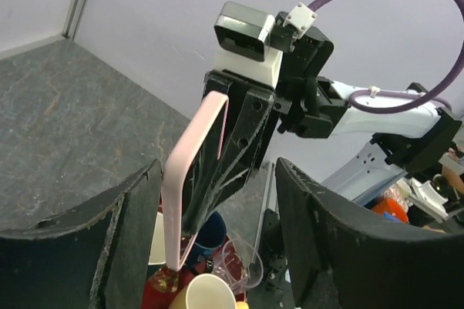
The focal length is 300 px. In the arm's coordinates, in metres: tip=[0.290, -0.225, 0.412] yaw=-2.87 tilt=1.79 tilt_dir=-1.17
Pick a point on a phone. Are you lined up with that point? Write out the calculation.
Phone: at (211, 114)
Going straight down, the gripper lands: below the image
Gap right in the image ≈ -0.007 m
Gap up in the image ≈ 0.035 m
Image right, in the arm's axes = (cos(yaw), sin(yaw)) = (cos(-2.87), sin(-2.87)) = (-0.963, -0.268)
Image up, in the arm's axes = (-sin(yaw), cos(yaw)) = (0.268, -0.963)
Move = gap right × image right + gap up × image up = -0.007 × (-0.963, -0.268) + 0.035 × (0.268, -0.963) = (0.016, -0.032) m
Goal = tip + move = (0.290, -0.225) + (0.016, -0.032) = (0.306, -0.257) m
Length of the move = √(0.016² + (-0.032)²) = 0.036 m
Lined up (within 0.02 m)? 0.036 ≥ 0.02, so no
